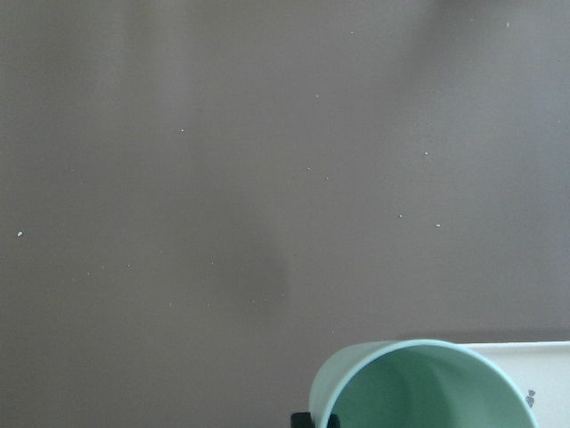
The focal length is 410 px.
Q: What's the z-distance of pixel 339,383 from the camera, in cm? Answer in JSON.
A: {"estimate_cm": 18.1}
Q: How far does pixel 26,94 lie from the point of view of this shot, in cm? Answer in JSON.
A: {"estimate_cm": 34.3}
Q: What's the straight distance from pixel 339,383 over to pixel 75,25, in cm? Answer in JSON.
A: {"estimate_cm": 35.9}
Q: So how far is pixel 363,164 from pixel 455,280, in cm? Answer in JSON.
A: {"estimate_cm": 11.8}
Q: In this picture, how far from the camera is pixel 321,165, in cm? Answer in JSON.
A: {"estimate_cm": 34.2}
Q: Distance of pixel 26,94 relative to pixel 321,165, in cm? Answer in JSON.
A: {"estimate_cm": 25.2}
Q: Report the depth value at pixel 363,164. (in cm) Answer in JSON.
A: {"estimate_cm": 34.4}
